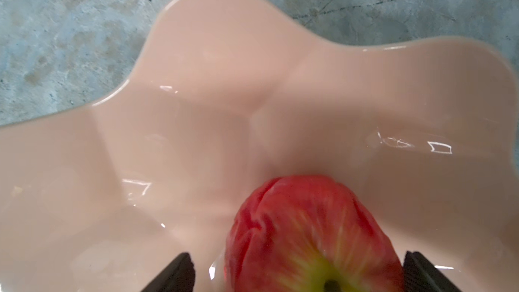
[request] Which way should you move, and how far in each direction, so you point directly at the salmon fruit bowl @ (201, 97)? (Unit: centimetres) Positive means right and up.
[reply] [-3.7, +5.1]
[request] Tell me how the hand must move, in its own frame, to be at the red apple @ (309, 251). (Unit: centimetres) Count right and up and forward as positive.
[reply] [+0.4, +2.1, -1.0]
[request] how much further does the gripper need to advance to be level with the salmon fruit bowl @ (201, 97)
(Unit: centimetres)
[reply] 3.4
